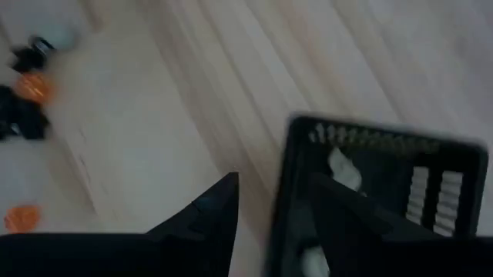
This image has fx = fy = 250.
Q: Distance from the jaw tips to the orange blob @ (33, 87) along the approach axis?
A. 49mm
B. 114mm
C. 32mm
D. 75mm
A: B.
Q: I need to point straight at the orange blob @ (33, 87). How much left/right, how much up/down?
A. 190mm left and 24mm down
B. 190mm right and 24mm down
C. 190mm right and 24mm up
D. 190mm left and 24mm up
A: D.
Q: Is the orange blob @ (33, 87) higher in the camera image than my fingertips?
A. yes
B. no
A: A.
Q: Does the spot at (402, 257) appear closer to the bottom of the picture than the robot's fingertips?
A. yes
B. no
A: A.
